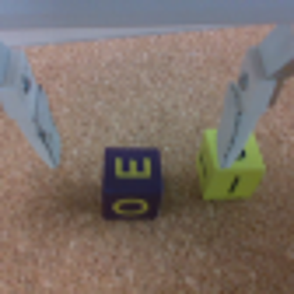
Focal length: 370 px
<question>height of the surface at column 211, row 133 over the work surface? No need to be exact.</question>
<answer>It's 4 cm up.</answer>
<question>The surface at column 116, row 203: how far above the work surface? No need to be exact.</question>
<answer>It's 2 cm up.</answer>
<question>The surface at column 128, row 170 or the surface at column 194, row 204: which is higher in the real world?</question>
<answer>The surface at column 128, row 170 is higher.</answer>
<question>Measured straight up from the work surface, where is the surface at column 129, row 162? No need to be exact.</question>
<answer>It's 3 cm up.</answer>
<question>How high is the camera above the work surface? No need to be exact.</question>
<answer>The camera is at 21 cm.</answer>
